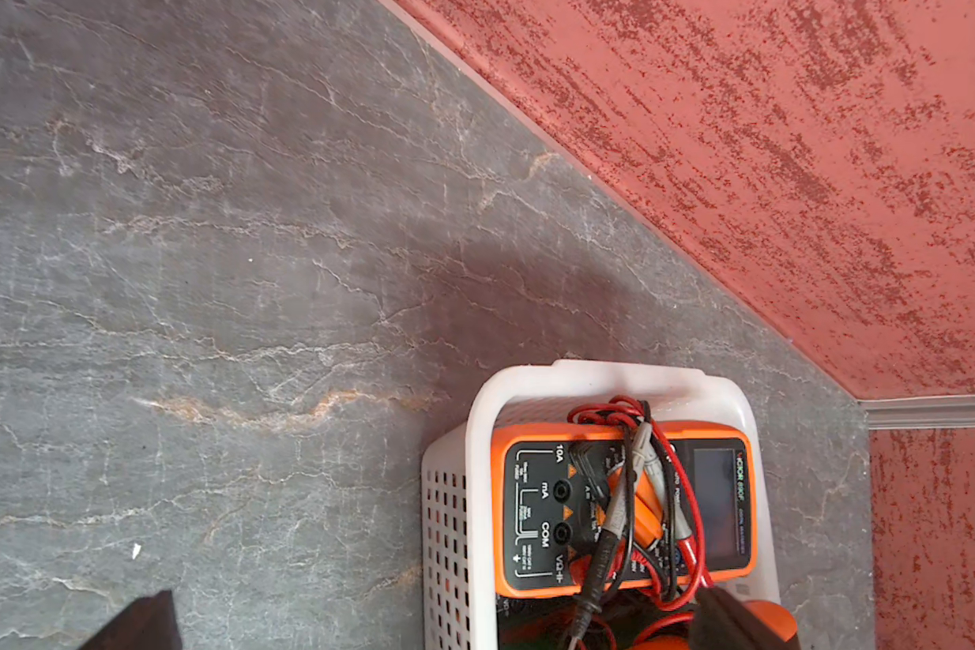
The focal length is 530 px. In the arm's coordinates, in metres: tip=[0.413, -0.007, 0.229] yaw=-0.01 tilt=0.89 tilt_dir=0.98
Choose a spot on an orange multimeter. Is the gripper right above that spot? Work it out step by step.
Orange multimeter: at (554, 460)
Going straight down, the gripper lands at: (189, 513)
Error right in the image ≈ 0.144 m
Error up in the image ≈ 0.024 m
Image right, in the arm's axes = (cos(yaw), sin(yaw)) = (cos(-0.01), sin(-0.01)) = (1.000, -0.010)
Image up, in the arm's axes = (-sin(yaw), cos(yaw)) = (0.010, 1.000)
Move = error right * image right + error up * image up = 0.144 * (1.000, -0.010) + 0.024 * (0.010, 1.000) = (0.144, 0.023) m
Target = tip + move = (0.413, -0.007) + (0.144, 0.023) = (0.557, 0.016) m
Length of the move = sqrt(0.144^2 + 0.023^2) = 0.146 m
Lined up (within 0.02 m)? 0.146 >= 0.02, so no
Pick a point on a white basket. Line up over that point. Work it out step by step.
White basket: at (527, 394)
Going straight down, the gripper lands at: (189, 513)
Error right in the image ≈ 0.135 m
Error up in the image ≈ 0.055 m
Image right, in the arm's axes = (cos(yaw), sin(yaw)) = (cos(-0.01), sin(-0.01)) = (1.000, -0.010)
Image up, in the arm's axes = (-sin(yaw), cos(yaw)) = (0.010, 1.000)
Move = error right * image right + error up * image up = 0.135 * (1.000, -0.010) + 0.055 * (0.010, 1.000) = (0.136, 0.054) m
Target = tip + move = (0.413, -0.007) + (0.136, 0.054) = (0.549, 0.047) m
Length of the move = sqrt(0.136^2 + 0.054^2) = 0.146 m
Lined up before the move (within 0.02 m)? 0.146 >= 0.02, so no
